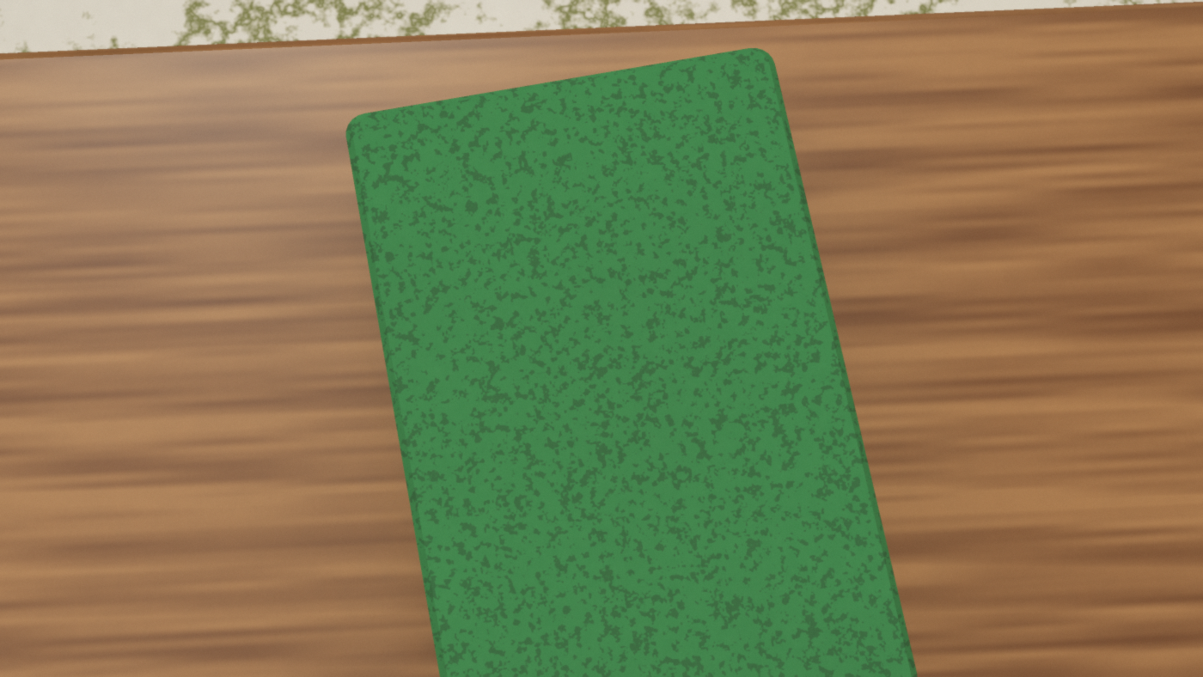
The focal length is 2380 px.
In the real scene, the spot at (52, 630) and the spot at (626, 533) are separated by eighty-five millimetres, point to point.
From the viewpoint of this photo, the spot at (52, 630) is three hundred forty-one millimetres away.
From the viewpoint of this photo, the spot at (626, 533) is three hundred twenty-three millimetres away.
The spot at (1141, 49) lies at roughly three hundred seventy-two millimetres from the camera.
